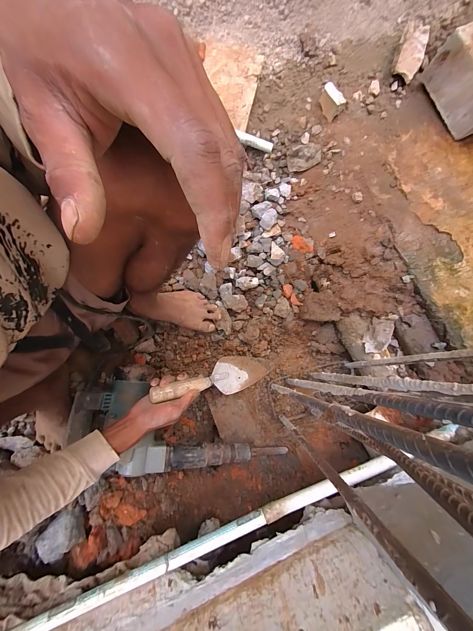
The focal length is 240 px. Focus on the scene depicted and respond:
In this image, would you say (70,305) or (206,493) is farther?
(206,493)

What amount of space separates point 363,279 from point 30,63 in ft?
2.16

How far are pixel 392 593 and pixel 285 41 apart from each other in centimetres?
108.6

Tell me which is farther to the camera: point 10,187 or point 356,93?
point 356,93

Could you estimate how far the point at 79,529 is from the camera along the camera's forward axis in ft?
1.61

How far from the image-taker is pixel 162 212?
19.6cm

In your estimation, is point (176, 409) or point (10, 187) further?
point (176, 409)

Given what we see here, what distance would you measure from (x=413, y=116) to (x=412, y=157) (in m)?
0.13

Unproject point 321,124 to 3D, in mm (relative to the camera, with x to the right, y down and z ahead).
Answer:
(226, -504, 633)

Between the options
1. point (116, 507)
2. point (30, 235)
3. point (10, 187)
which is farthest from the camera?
point (116, 507)

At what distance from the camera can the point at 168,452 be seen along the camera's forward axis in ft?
1.77

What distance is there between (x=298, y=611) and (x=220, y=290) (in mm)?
561

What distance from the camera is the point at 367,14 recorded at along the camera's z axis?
61.2 cm

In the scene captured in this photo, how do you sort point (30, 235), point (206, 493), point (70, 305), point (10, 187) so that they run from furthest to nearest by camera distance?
1. point (206, 493)
2. point (70, 305)
3. point (30, 235)
4. point (10, 187)

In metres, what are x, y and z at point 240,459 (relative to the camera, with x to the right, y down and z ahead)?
(0.009, 0.361, 0.589)

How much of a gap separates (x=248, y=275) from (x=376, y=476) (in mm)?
498

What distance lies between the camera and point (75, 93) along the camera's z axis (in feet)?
0.32

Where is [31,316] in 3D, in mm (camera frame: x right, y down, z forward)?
(-259, 2, 298)

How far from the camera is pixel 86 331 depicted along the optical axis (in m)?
0.49

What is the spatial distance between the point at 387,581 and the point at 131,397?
50.1 centimetres

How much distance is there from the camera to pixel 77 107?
0.10 m

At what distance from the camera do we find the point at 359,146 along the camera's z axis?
621mm

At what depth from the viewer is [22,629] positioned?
0.36m
